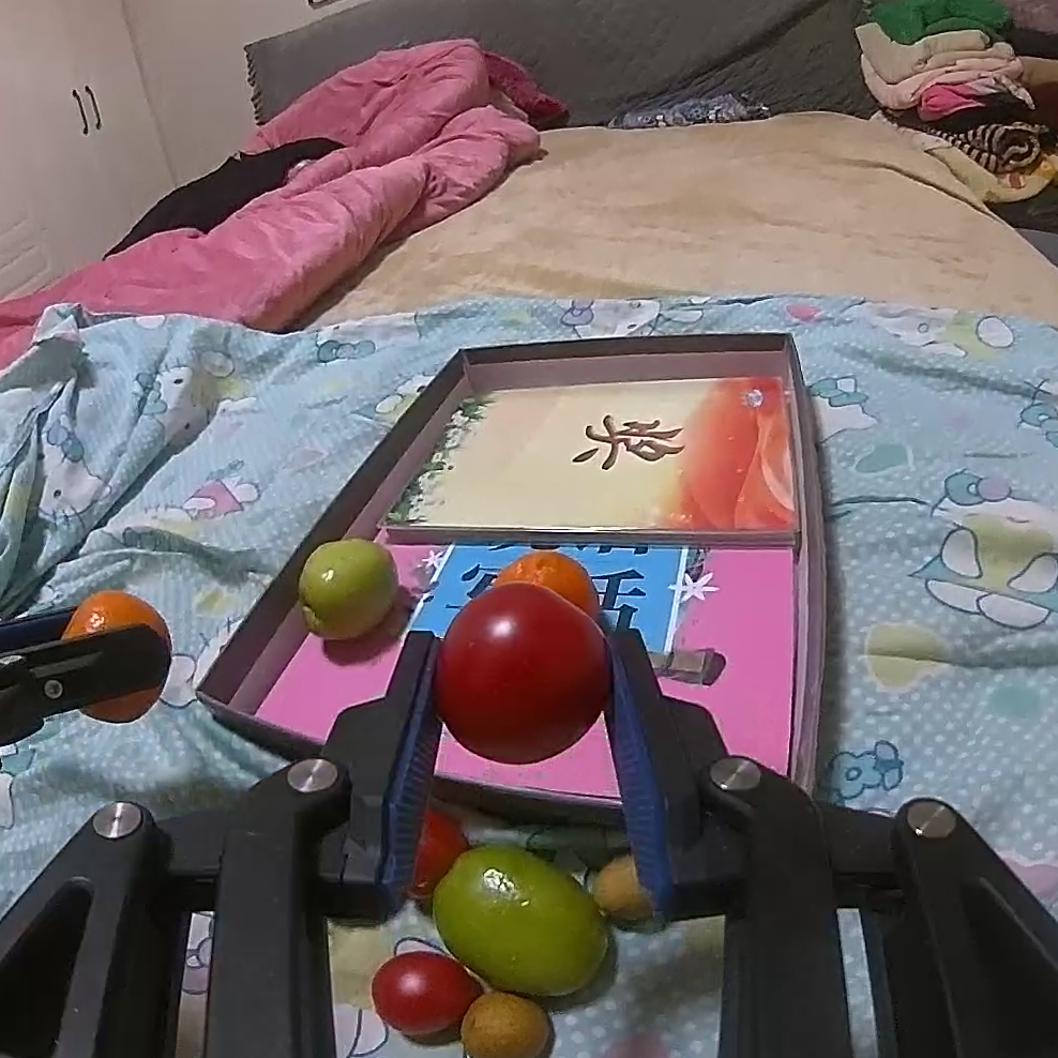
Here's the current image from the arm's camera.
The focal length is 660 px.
1. I'd like to know the width of the red tomato located at column 522, row 658. (in mm)
Approx. 29 mm.
2. As seen in the photo, which lies farther from the camera: the green fruit located at column 522, row 920 or the red tomato located at column 522, row 658?
The green fruit.
3. How far do you reckon the red tomato located at column 522, row 658 is from the green fruit located at column 522, row 920? (in mm)
Approx. 108 mm.
